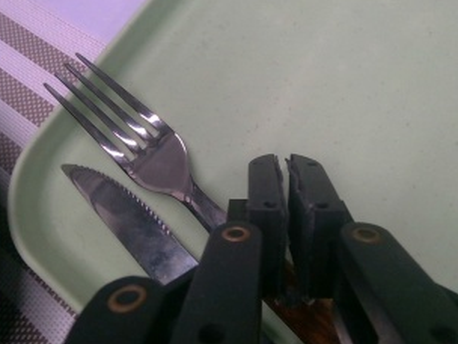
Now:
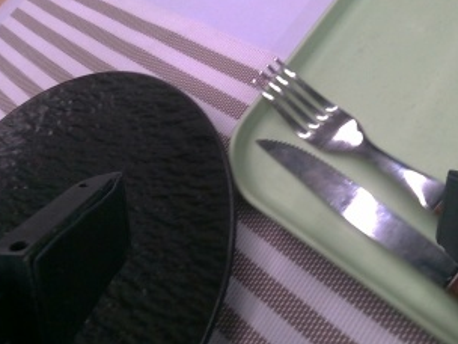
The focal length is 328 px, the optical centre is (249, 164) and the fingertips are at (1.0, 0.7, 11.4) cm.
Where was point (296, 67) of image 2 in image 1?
[120, 60]
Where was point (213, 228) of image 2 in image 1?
out of view
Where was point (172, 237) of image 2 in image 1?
out of view
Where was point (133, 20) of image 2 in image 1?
out of view
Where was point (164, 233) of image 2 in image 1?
out of view
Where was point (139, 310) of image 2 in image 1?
out of view
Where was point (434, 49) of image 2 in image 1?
[290, 49]
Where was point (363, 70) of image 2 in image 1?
[204, 72]
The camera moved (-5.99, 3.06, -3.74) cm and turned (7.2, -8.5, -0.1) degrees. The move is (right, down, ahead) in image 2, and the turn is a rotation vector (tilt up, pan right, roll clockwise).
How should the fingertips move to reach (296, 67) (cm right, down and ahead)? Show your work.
Match in image 1: (120, 60)
Lens distortion: small
Corrected for the turn = (120, 60) rotated by (-7.2, 8.5, 0.1) degrees = (177, 107)
Shift in x = 177 - 296 = -119 px
Pixels from centre = 177 - 249 = -72 px
Depth = (focal length * move right - pixels from centre * move ahead) / shift = (328 * (-5.99) - (-72) * (-3.74)) / (-119) = (-1964.72 - 269.28) / (-119) = -2234 / (-119) = 18.8 cm
Right of the camera = (x - centre x) * depth / focal length = (296 - 249) * 18.8 / 328 = 2.7 cm
Down from the camera = (y - centre y) * depth / focal length = (67 - 164) * 18.8 / 328 = -5.6 cm
Offset = (right, down, depth) - fingertips = (2.7, -5.6, 18.8) - (1.0, 0.7, 11.4) = (1.7, -6.3, 7.4) cm
Between the fingers? no
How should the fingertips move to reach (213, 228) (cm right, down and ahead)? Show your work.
Match in image 1: out of view, so can't triangulate
Estimated depth ≈ 14.8 cm
Right of the camera = (x - centre x) * depth / focal length = (213 - 249) * 14.8 / 328 = -1.6 cm
Down from the camera = (y - centre y) * depth / focal length = (228 - 164) * 14.8 / 328 = 2.9 cm
Offset = (right, down, depth) - fingertips = (-1.6, 2.9, 14.8) - (1.0, 0.7, 11.4) = (-2.6, 2.2, 3.4) cm
Between the fingers? no
